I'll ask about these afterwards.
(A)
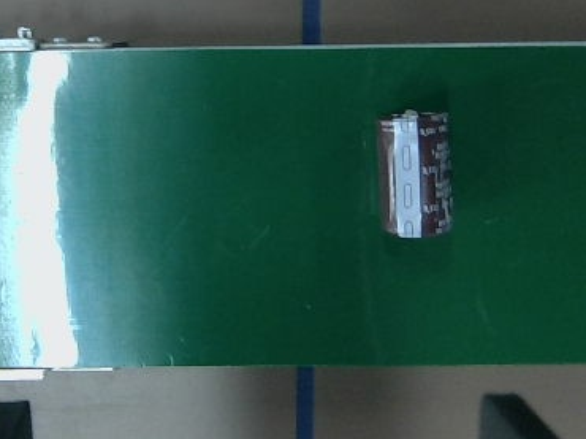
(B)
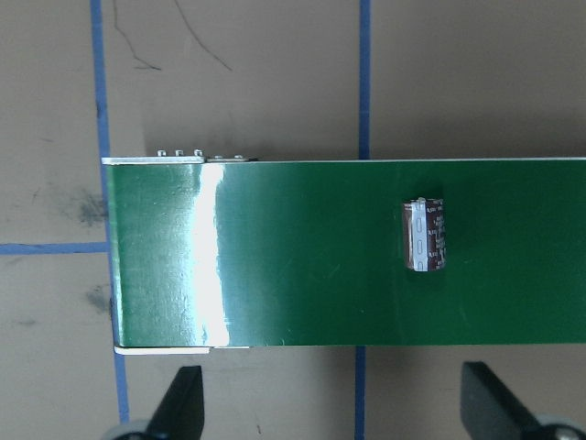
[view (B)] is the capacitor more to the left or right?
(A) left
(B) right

B

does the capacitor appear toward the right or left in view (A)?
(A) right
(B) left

A

